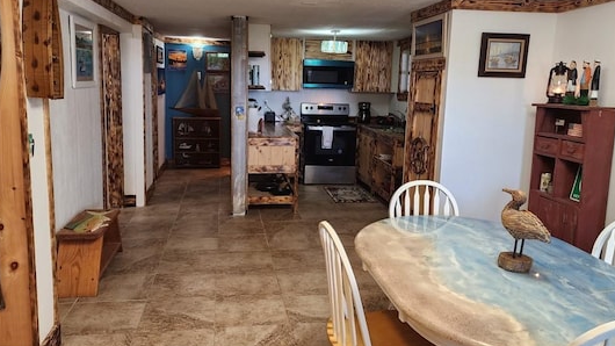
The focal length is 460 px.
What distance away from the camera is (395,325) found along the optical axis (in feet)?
6.86

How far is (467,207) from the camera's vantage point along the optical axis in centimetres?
406

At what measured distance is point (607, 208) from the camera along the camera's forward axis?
3.19 meters

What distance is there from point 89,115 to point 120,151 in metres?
1.00

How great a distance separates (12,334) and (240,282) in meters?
1.52

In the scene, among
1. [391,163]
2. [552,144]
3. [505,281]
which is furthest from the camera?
[391,163]

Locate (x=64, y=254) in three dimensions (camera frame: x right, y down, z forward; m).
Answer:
(-1.66, 0.56, 3.16)

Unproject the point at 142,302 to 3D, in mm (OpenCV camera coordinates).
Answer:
(-1110, 866, 3113)

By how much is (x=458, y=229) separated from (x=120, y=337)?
2009mm

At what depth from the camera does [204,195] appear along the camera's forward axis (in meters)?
5.99

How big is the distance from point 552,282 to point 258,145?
12.3ft

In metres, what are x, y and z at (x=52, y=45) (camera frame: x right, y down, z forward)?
(-1.23, -0.61, 2.20)

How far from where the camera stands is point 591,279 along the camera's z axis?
6.25 feet

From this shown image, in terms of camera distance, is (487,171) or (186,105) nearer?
(487,171)

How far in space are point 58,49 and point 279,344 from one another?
1.97 m

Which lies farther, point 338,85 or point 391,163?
point 338,85

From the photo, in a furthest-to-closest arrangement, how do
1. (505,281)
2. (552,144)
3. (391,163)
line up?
(391,163) → (552,144) → (505,281)

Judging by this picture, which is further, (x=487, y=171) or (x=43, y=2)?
(x=487, y=171)

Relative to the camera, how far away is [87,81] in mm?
4025

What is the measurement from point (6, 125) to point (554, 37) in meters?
3.92

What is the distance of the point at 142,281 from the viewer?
3.43m

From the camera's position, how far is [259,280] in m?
3.51

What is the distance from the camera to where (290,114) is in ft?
24.5
